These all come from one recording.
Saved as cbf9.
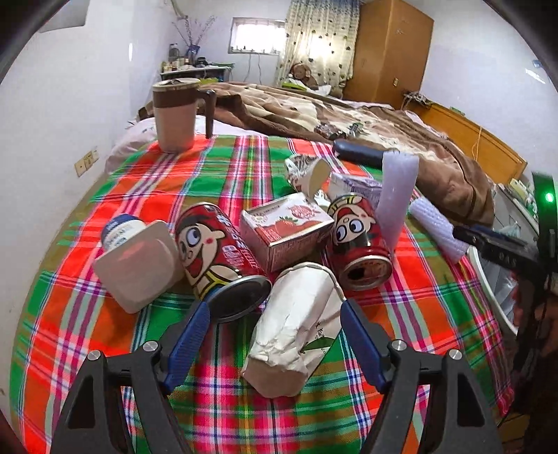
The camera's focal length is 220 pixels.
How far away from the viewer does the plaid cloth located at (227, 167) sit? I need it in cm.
29.9 cm

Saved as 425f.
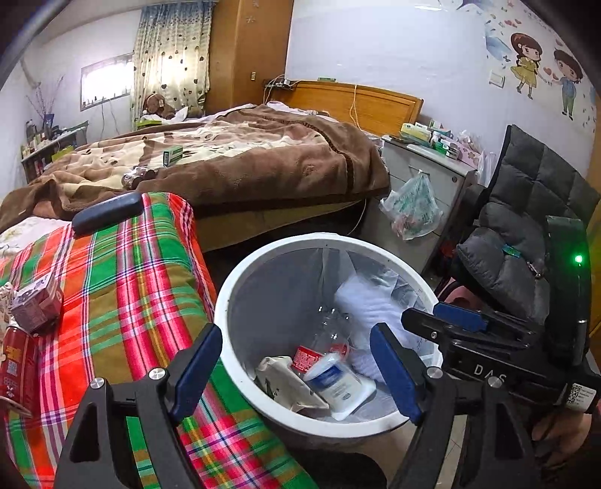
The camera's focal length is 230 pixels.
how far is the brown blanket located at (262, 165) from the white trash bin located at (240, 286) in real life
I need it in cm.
53.1 cm

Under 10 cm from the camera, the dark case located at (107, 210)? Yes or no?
no

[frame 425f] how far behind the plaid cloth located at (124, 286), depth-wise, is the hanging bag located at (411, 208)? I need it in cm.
61.3 cm

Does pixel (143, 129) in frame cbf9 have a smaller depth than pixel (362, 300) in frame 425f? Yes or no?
no

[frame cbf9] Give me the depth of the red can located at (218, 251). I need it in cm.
13.1 cm

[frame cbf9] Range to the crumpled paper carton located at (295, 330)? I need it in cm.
11.0 cm

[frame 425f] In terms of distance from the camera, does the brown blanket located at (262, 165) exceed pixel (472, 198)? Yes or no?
yes

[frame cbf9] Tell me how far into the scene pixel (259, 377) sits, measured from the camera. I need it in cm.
10.3 cm

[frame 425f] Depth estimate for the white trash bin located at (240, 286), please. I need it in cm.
23.1 cm

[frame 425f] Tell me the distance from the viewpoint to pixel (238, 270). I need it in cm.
23.6 cm

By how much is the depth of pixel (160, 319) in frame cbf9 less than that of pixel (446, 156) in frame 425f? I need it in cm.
63.8 cm

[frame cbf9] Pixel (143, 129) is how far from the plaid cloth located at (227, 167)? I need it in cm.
42.6 cm

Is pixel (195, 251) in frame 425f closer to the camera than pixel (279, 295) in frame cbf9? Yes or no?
no

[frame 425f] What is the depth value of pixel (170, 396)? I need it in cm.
6.2 cm

